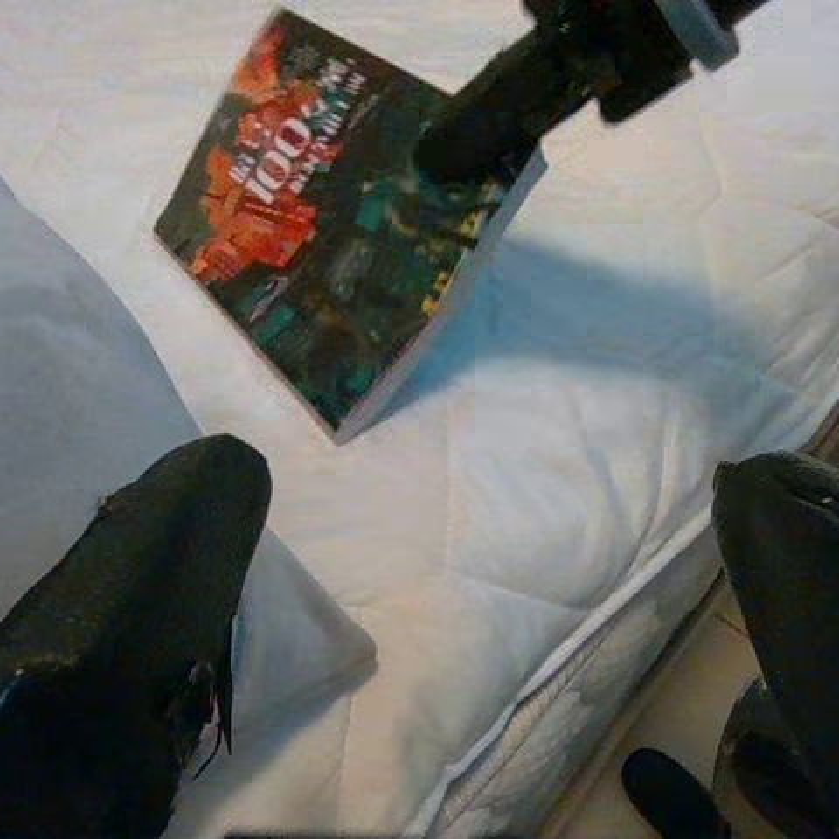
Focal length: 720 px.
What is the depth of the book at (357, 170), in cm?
34.6
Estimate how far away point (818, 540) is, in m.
0.079
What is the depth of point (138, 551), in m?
0.070
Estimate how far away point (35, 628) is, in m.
0.061
